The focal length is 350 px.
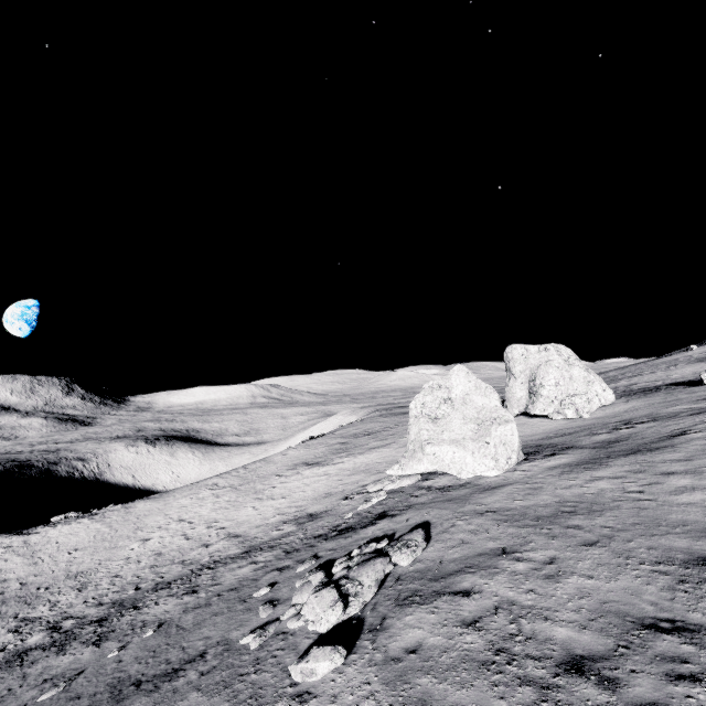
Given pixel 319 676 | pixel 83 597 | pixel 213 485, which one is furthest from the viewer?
pixel 213 485

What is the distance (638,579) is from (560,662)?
115 inches

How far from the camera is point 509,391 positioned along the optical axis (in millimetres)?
30344

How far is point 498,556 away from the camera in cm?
991

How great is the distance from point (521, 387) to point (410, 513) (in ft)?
58.8

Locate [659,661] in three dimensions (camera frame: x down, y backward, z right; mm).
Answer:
(5002, -5727, 4966)

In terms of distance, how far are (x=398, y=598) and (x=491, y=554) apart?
2.97 meters

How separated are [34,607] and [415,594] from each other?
91.7 feet

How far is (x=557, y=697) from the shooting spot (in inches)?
218

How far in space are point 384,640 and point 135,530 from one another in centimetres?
3474

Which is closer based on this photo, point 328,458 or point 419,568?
point 419,568

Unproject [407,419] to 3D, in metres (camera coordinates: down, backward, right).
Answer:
(9.35, -49.47, 7.65)

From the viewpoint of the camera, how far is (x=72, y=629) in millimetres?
17859

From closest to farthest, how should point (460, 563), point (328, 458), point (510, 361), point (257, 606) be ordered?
point (460, 563) → point (257, 606) → point (510, 361) → point (328, 458)

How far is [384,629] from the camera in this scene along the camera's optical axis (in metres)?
8.22

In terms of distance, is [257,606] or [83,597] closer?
[257,606]

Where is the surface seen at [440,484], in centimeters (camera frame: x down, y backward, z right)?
(691, -1850, 460)

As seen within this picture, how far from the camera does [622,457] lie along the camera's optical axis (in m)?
14.7

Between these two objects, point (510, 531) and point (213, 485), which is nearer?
point (510, 531)

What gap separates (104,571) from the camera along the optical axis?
26.0 m

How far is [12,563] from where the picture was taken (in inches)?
1216

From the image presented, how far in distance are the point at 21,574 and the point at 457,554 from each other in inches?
1454

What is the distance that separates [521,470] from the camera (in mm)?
16703
